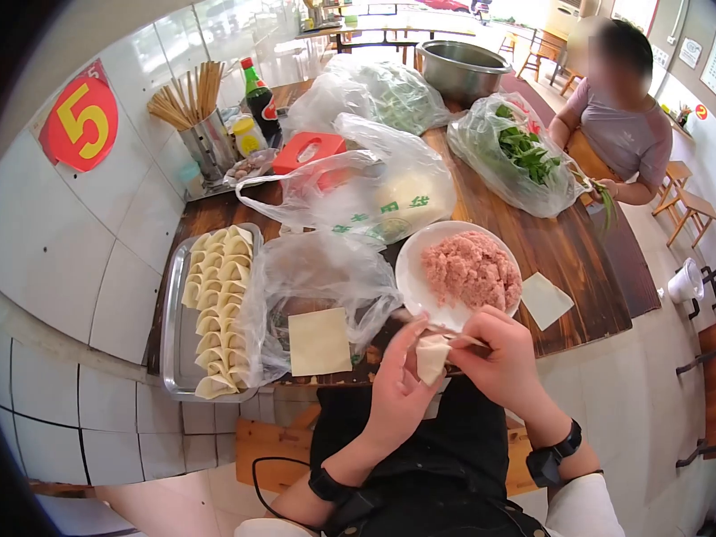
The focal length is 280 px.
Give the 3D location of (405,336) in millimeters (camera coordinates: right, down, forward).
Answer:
(49, 72, 282)

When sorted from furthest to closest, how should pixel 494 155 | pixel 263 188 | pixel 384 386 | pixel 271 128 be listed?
1. pixel 271 128
2. pixel 263 188
3. pixel 494 155
4. pixel 384 386

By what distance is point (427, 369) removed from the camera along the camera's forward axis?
0.262 meters

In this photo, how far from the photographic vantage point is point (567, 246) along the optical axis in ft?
1.412

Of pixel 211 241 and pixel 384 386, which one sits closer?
pixel 384 386

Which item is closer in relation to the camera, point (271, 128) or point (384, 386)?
point (384, 386)

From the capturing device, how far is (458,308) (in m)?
0.394

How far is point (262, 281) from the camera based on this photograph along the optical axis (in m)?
0.367

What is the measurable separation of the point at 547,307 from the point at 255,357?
1.477 feet

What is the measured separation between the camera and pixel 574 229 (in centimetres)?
45.1

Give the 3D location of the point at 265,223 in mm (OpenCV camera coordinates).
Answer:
(-184, -88, 519)

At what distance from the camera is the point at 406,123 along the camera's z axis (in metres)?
0.566

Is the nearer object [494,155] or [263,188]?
[494,155]

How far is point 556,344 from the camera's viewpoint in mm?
348

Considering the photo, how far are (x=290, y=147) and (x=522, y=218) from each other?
49.1cm

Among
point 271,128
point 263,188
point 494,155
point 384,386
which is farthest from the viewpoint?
point 271,128

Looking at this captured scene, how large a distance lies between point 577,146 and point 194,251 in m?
1.190

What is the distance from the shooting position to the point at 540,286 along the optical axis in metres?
0.395

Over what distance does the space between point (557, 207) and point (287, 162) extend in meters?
0.541

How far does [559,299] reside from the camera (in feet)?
1.239

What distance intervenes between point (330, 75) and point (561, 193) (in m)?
0.561

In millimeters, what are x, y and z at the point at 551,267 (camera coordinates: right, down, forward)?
(354, -3, 414)

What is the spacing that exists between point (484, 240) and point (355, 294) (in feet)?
0.685
